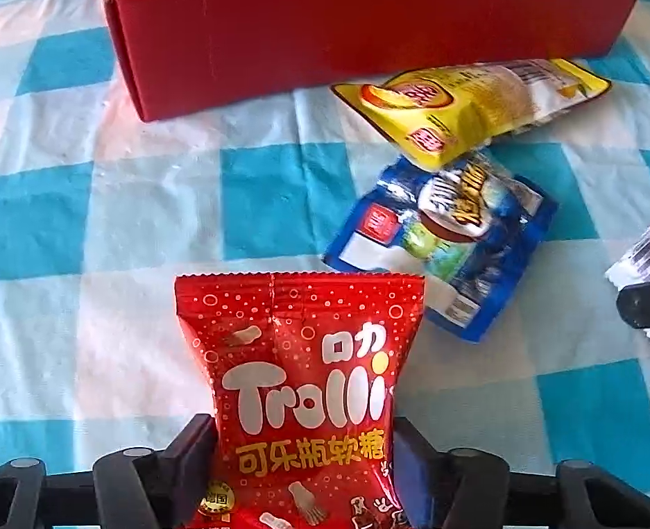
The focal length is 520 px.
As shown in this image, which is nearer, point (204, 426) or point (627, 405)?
point (204, 426)

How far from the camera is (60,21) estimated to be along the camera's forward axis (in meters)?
0.262

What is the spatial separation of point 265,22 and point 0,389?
17.4 centimetres

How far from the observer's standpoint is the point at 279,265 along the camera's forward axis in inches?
7.48

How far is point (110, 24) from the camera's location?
0.555ft

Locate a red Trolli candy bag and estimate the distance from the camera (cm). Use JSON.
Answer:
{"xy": [306, 398], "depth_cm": 14.4}

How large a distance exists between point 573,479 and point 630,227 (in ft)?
0.575

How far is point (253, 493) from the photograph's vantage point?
0.415ft

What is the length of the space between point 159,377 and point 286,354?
0.160 feet

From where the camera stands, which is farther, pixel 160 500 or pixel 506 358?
pixel 506 358

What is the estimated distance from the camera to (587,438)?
16.7 cm

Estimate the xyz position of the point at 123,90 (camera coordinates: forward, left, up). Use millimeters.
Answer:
(230, 97, 86)

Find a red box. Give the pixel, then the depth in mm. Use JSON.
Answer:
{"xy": [362, 30], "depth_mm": 215}

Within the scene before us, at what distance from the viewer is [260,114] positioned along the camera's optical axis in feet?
0.744

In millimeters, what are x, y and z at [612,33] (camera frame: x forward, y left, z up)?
(258, -175, 144)

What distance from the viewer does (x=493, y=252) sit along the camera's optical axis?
0.186 meters

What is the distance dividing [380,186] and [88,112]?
0.142 meters

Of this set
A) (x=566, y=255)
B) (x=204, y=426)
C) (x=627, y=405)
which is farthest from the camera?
(x=566, y=255)

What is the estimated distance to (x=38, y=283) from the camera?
0.177 m
